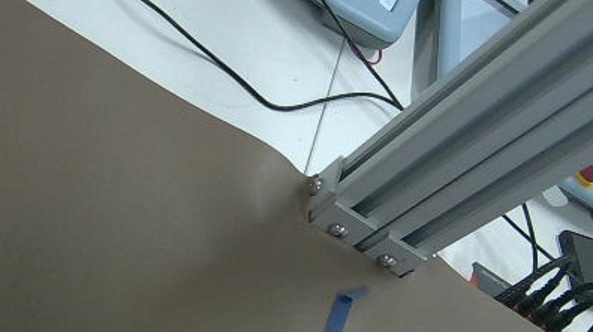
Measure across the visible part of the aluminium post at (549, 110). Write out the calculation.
True size ≈ 6.4 cm
Opposite edges: (491, 40), (591, 162)
Size in the image = √((591 − 491)² + (162 − 40)²) = 158 px
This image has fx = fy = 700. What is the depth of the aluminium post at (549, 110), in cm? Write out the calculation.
Distance from the camera = focal length × true size ÷ size in the image = 700 × 6.4 ÷ 158 = 28.4 cm
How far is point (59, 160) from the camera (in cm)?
30.5
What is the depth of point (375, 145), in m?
0.336
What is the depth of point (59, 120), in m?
0.315
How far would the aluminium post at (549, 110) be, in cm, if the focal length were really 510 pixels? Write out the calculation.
Distance from the camera = focal length × true size ÷ size in the image = 510 × 6.4 ÷ 158 = 20.7 cm
